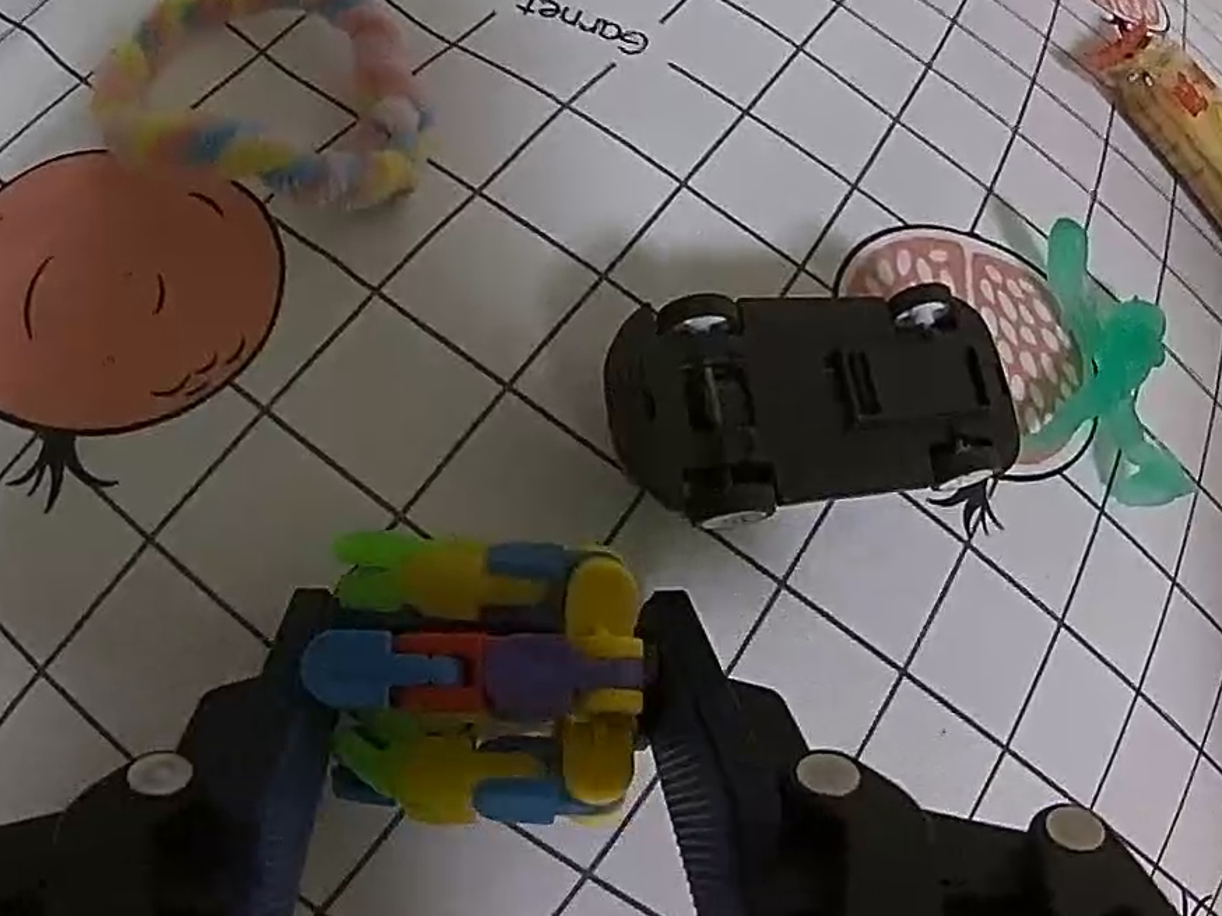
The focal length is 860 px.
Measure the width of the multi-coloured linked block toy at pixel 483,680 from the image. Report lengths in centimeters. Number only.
3.9
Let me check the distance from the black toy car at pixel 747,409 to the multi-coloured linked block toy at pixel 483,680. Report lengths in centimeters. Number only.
5.9
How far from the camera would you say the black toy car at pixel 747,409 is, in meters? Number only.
0.125
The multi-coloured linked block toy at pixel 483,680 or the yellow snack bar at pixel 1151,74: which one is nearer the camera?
multi-coloured linked block toy
